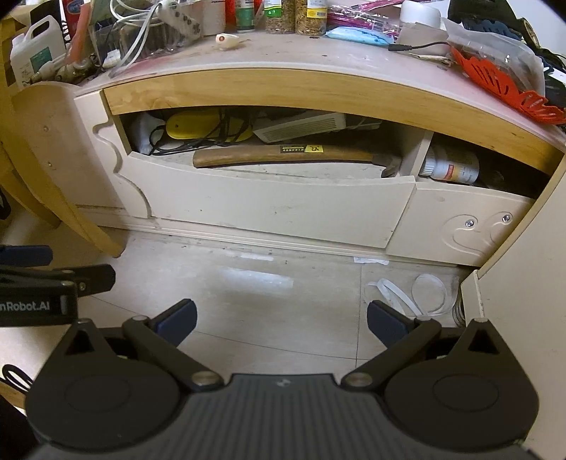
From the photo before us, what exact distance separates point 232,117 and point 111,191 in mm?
310

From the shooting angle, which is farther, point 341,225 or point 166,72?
point 341,225

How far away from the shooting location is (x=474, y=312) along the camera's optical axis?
1.136ft

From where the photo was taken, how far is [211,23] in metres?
0.381

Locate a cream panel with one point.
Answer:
[523,300]

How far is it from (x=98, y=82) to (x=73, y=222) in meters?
0.259

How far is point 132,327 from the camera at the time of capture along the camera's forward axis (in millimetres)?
78

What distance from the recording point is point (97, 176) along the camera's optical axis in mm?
439

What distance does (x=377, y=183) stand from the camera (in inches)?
13.52

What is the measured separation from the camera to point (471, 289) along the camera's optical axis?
0.368m

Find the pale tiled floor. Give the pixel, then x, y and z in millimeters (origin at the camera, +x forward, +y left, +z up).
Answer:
(269,308), at (455, 22, -119)

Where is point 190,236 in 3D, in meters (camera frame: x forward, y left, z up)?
(0.542, 0.194, 0.008)

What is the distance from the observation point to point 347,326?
431 mm

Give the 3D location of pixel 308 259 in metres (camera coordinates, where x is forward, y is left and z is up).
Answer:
(0.516, -0.054, -0.036)

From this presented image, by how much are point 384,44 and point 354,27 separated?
3.52 inches

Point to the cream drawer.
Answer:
[276, 205]

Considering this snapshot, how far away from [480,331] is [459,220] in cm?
34.6

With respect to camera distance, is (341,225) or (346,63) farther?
(341,225)

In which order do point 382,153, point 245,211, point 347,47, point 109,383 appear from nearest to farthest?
1. point 109,383
2. point 347,47
3. point 382,153
4. point 245,211

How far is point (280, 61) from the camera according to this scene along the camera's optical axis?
0.236m
